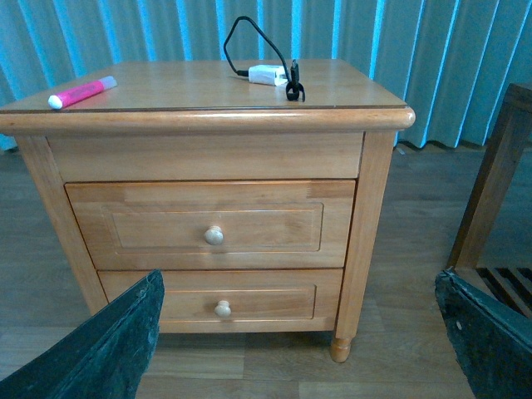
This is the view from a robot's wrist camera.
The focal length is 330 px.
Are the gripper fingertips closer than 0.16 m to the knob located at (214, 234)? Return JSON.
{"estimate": false}
